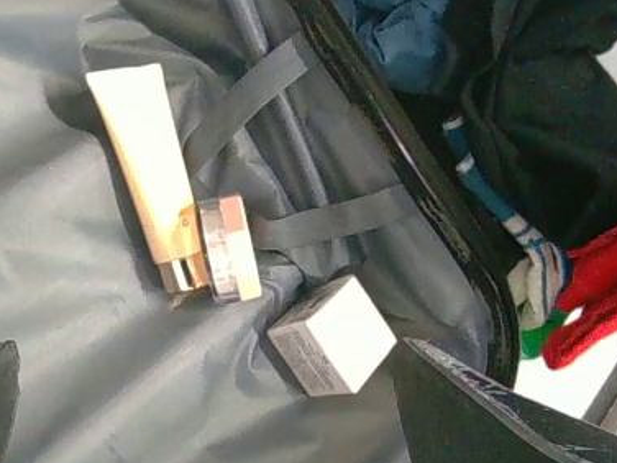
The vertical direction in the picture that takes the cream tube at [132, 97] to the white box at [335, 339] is down.
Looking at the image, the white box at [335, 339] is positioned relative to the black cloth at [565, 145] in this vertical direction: down.
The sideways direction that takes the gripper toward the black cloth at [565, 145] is right.
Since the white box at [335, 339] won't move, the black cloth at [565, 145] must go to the left in the image to meet it.
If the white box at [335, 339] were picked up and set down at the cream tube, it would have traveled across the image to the left.
